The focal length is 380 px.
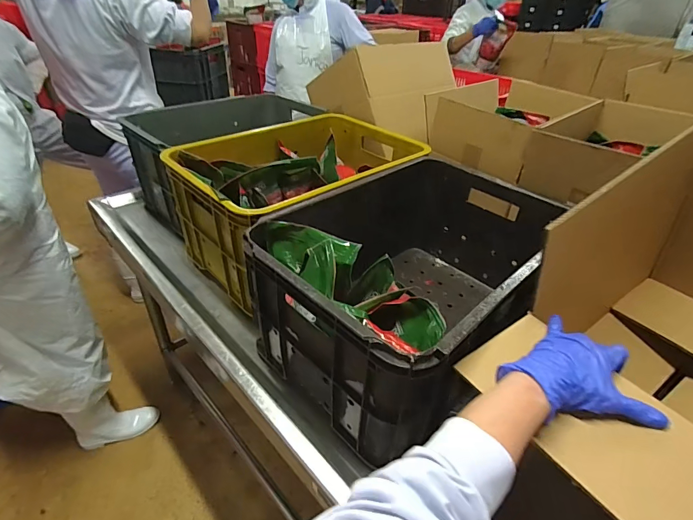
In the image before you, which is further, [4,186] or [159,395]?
[159,395]

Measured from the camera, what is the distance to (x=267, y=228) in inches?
24.23

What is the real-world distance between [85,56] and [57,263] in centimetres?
65.4

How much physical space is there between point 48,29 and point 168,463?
1.436m

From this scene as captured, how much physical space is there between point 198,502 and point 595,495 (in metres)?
1.301

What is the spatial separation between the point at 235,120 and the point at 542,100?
3.130ft

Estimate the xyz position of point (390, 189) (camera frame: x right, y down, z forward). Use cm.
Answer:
(9.2, -14.7, 79.9)

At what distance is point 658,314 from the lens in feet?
2.457

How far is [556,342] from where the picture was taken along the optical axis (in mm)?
419

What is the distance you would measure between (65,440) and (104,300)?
3.089ft

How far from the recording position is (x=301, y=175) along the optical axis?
0.876 metres

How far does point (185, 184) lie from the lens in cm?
74.2

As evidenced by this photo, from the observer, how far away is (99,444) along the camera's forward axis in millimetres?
1385

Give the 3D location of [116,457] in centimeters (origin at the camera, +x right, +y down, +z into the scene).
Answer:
(-82.0, 70.4, 136.7)

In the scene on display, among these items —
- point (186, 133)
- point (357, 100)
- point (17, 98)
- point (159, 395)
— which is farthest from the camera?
point (17, 98)

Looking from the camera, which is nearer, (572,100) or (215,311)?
(215,311)

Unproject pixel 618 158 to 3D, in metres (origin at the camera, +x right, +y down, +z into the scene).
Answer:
(0.495, -0.184, 0.698)

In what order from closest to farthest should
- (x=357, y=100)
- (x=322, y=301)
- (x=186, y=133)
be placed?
1. (x=322, y=301)
2. (x=357, y=100)
3. (x=186, y=133)

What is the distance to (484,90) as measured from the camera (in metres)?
1.232

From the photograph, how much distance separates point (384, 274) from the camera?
647mm

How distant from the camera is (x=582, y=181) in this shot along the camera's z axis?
2.551ft

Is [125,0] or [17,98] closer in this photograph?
[125,0]

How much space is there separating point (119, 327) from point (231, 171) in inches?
63.80
